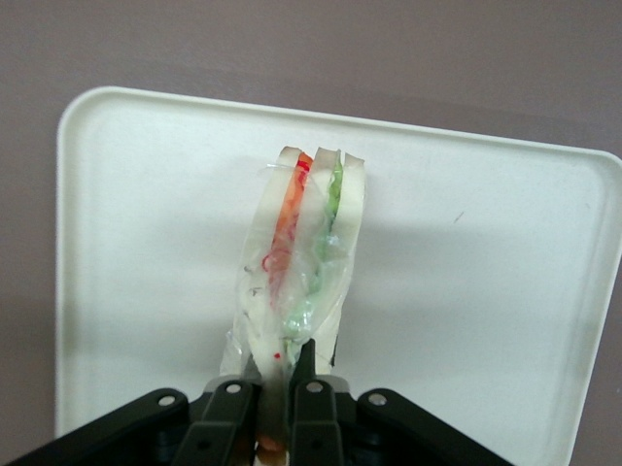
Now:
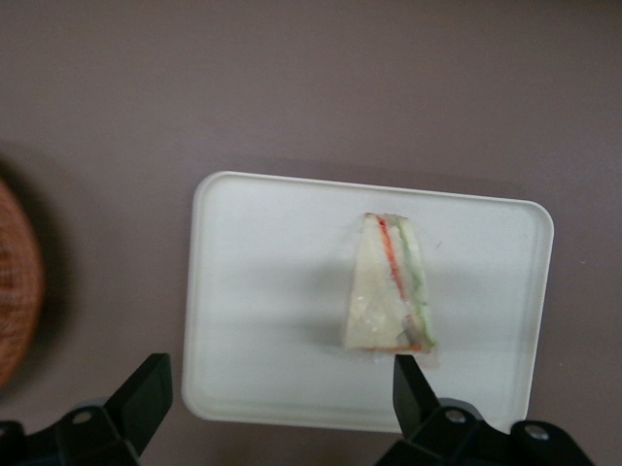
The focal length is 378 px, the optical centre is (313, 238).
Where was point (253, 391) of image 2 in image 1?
hidden
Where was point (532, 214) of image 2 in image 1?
[601, 172]
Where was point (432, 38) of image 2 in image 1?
out of view
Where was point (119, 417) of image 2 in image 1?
on the gripper
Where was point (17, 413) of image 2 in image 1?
out of view
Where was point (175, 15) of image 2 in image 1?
out of view
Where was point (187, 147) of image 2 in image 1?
[41, 40]
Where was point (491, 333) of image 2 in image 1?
[525, 349]
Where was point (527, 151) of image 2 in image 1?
[603, 72]
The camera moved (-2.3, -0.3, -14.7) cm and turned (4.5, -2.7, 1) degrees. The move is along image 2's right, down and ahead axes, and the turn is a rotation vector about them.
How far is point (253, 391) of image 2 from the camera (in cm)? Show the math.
Match in image 1: hidden, so can't triangulate
Estimated depth ≈ 40.7 cm
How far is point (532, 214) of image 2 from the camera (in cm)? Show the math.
Match in image 1: (601, 172)
Lens distortion: small
Without the rotation = (601, 172) rotated by (-4.5, 2.7, -1) degrees = (626, 195)
Shift in x = 626 − 532 = 94 px
Pixels from centre = 626 − 313 = 313 px
Depth = (focal length × move right − pixels from centre × move ahead) / shift = (378 × (-2.3) − 313 × (-14.7)) / 94 = (-869.4 − (-4601.1)) / 94 = 3731.7 / 94 = 39.7 cm
